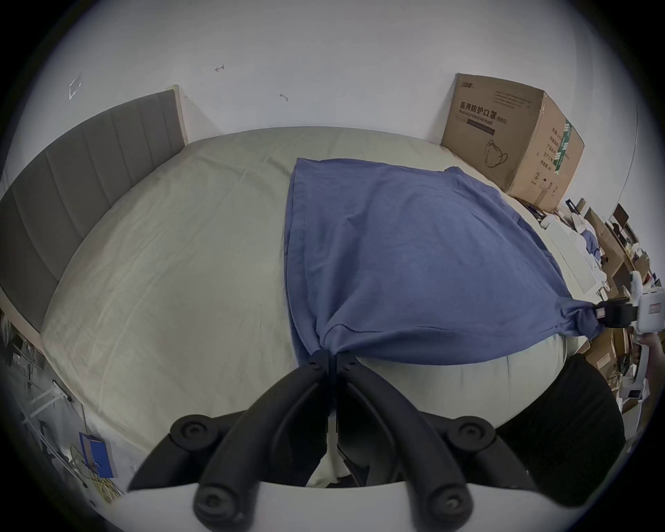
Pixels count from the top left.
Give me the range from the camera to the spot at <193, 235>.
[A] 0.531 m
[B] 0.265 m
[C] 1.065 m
[B]

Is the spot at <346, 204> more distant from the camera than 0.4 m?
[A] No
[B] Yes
[A]

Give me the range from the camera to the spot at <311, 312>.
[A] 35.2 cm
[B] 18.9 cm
[B]

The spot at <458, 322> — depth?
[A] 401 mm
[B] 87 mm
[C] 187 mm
[C]

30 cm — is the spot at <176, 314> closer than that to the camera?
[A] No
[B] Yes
[B]

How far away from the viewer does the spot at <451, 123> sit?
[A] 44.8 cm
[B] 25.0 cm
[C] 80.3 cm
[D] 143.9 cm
[C]

